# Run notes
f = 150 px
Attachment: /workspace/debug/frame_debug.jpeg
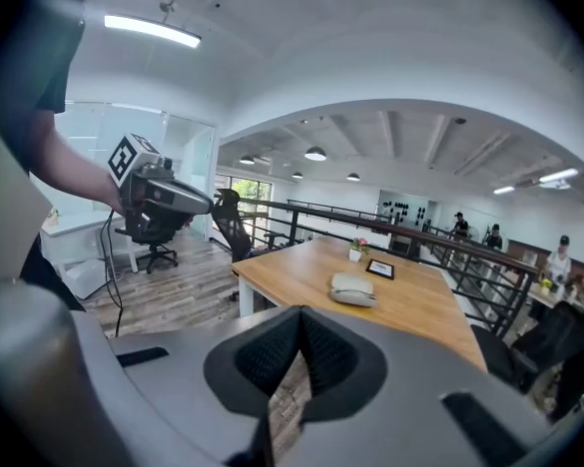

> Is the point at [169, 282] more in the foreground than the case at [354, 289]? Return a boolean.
false
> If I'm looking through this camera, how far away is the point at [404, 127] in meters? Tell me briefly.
Looks like 2.98 metres.
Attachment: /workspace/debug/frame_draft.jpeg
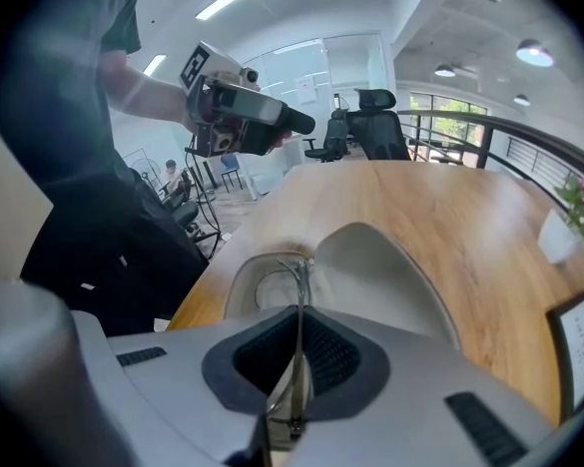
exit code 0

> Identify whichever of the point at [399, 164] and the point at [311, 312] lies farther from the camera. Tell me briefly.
The point at [399, 164] sits farther back.
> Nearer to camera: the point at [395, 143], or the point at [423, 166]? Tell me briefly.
The point at [423, 166].
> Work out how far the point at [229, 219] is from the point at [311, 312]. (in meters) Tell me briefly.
Straight line: 2.29 metres.
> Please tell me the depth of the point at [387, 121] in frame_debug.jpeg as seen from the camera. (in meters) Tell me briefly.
2.90 metres or so.
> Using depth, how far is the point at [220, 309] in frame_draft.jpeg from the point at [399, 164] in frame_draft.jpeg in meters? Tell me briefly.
Approximately 0.54 metres.
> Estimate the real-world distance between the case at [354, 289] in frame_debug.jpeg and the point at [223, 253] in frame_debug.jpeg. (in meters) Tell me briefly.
Close to 2.59 metres.
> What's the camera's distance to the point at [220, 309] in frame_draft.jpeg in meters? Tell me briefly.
Close to 0.16 metres.
